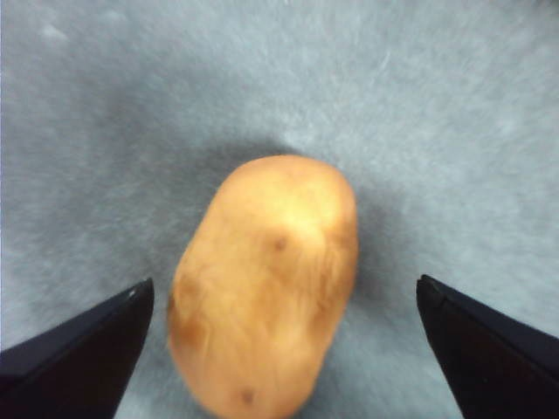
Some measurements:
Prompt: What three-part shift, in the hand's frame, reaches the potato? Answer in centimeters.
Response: Left 0.7 cm / up 0.9 cm / back 1.1 cm

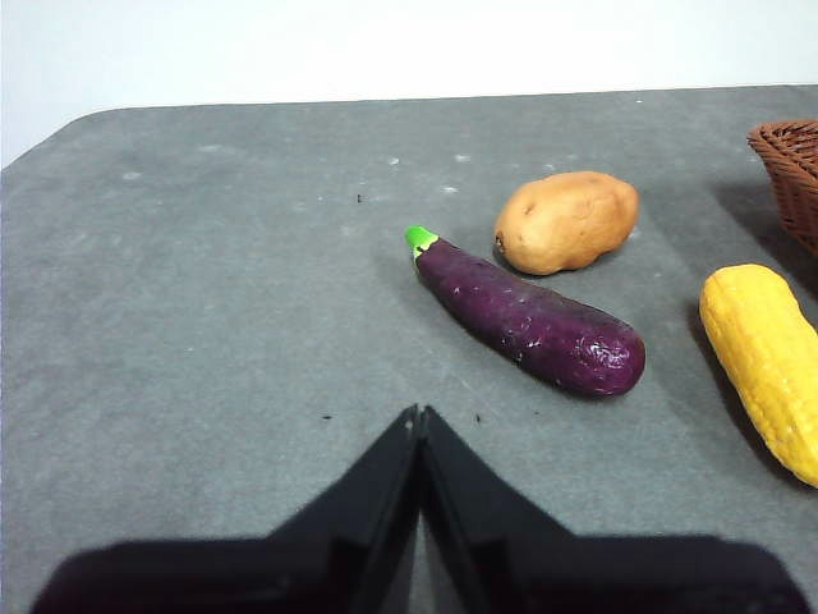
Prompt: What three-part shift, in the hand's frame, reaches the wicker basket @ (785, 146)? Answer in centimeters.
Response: Right 23.6 cm / up 3.8 cm / forward 27.3 cm

